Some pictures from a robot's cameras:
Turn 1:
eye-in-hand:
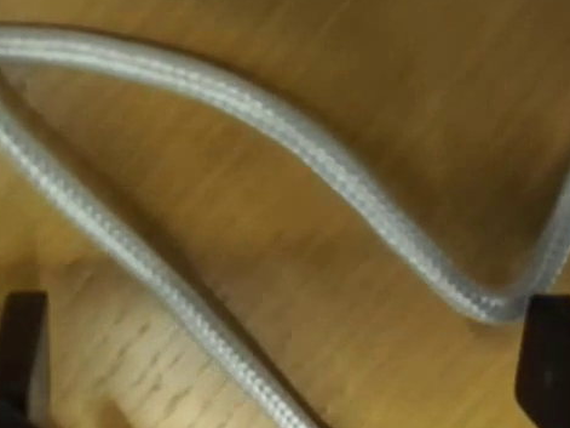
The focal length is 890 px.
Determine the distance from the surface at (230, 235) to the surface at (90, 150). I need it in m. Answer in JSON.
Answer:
{"result_m": 0.031}
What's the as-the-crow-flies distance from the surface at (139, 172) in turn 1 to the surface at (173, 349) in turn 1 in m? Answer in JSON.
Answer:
{"result_m": 0.035}
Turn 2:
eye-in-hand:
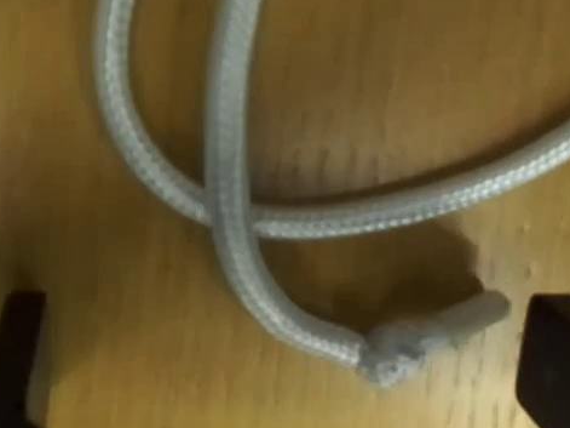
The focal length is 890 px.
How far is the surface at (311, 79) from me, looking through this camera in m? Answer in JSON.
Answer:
{"result_m": 0.163}
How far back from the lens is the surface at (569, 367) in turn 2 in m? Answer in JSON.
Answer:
{"result_m": 0.155}
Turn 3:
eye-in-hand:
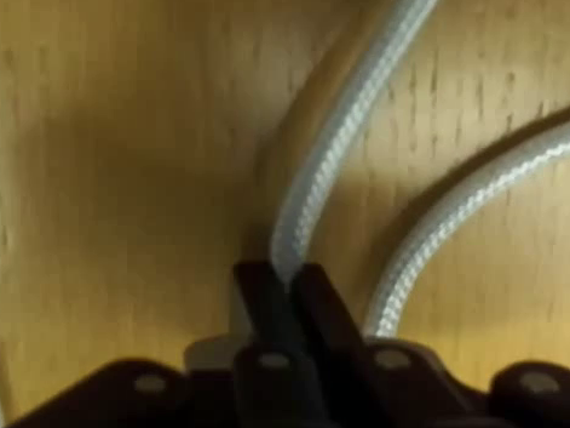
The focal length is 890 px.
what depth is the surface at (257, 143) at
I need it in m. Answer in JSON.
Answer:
{"result_m": 0.170}
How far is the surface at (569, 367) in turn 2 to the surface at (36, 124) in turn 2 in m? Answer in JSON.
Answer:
{"result_m": 0.096}
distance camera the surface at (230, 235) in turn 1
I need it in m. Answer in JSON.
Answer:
{"result_m": 0.167}
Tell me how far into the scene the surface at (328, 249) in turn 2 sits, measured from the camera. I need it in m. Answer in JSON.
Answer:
{"result_m": 0.171}
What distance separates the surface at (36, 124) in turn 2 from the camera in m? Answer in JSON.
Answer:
{"result_m": 0.148}
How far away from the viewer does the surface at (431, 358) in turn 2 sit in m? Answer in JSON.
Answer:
{"result_m": 0.181}
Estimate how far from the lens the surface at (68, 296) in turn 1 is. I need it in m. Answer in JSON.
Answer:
{"result_m": 0.162}
